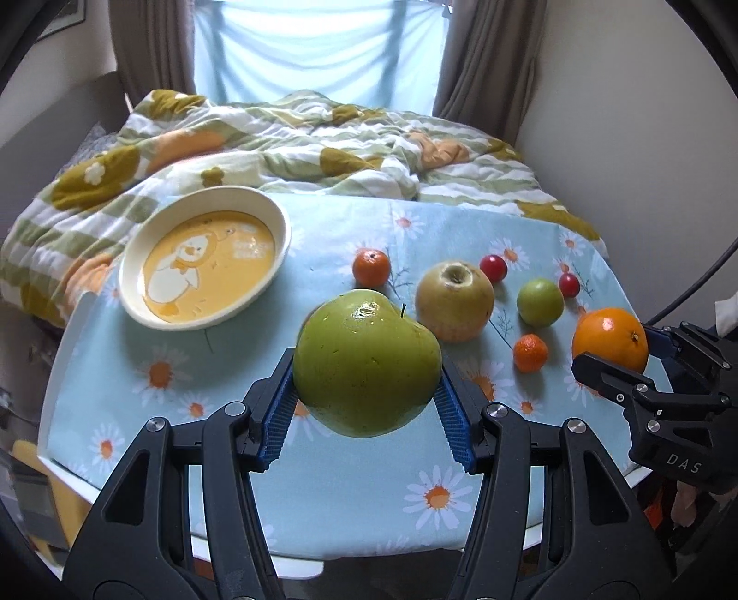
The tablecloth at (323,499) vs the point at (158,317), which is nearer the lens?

The tablecloth at (323,499).

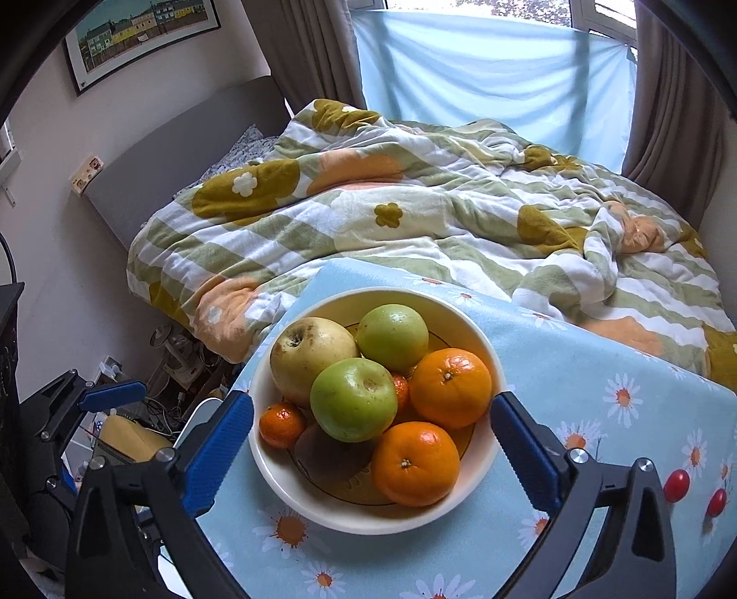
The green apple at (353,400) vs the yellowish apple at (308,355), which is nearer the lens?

The green apple.

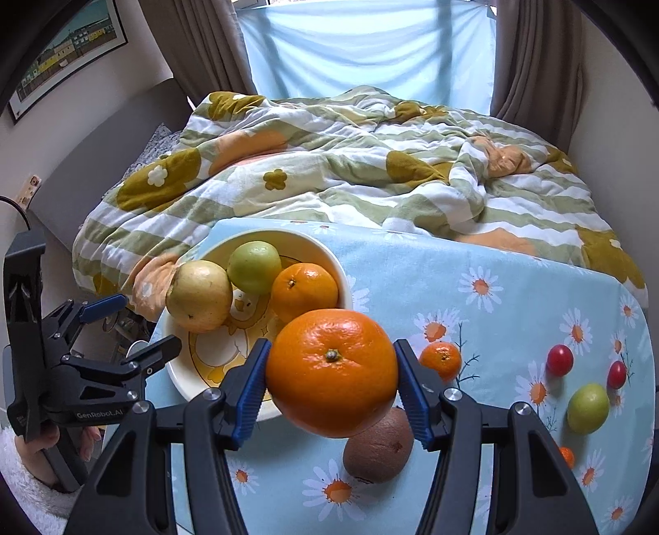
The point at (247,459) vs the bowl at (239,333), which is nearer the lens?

The point at (247,459).

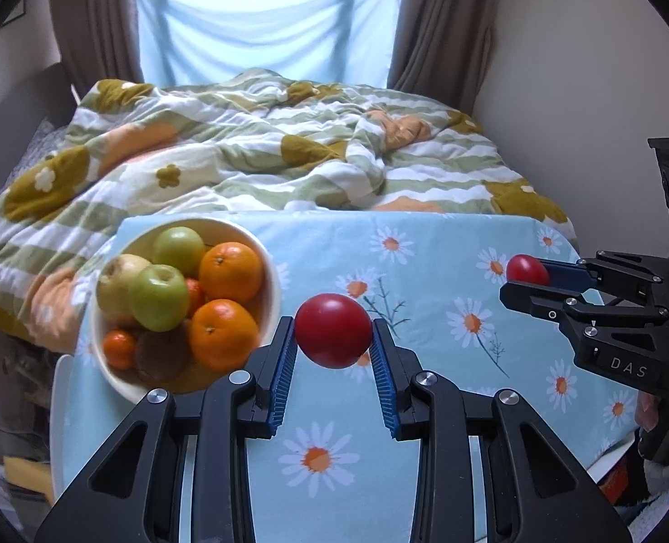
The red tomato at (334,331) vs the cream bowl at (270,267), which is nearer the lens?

The red tomato.

